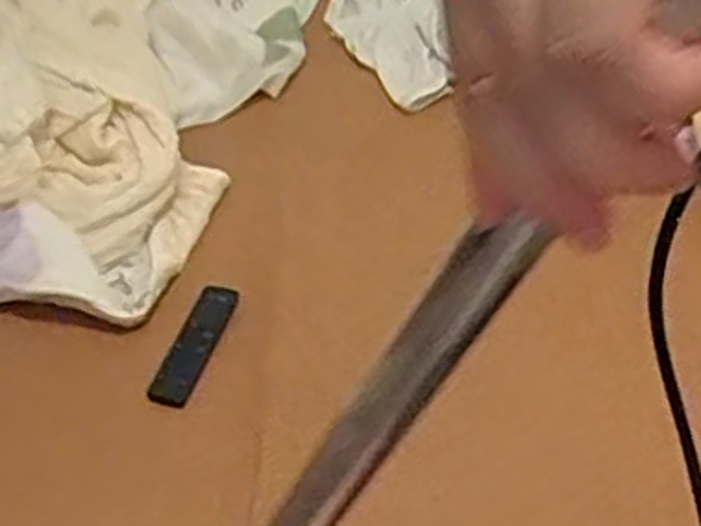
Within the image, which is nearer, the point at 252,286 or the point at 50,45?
the point at 252,286

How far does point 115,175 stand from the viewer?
1101 mm

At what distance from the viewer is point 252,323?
3.339ft

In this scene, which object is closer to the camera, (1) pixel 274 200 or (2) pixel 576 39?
(2) pixel 576 39

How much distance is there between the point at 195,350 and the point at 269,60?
45.6cm

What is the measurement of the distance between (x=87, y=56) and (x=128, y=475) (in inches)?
22.29

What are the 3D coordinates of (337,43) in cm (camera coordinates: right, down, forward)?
(-2.0, -27.0, 134.4)

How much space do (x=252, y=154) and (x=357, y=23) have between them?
265mm

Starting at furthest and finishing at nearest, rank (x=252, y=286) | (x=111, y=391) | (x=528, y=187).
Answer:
1. (x=252, y=286)
2. (x=111, y=391)
3. (x=528, y=187)

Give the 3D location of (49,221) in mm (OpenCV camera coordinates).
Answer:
(-312, -44, 1067)

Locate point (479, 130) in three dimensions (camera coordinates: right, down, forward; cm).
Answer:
(3.0, -3.1, 26.0)

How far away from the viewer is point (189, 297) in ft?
3.367

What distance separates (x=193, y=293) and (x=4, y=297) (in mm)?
186

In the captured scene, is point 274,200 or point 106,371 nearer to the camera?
point 106,371

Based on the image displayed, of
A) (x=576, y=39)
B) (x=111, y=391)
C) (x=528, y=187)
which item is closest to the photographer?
(x=576, y=39)

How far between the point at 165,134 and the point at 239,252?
0.540 feet

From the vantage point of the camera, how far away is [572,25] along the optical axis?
226 millimetres

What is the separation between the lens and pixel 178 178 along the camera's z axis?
3.671 feet

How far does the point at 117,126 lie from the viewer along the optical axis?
3.821ft

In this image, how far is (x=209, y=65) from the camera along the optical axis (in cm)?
127.6

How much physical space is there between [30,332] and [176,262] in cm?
16.7

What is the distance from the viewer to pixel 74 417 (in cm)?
91.7

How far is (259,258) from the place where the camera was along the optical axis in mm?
1085
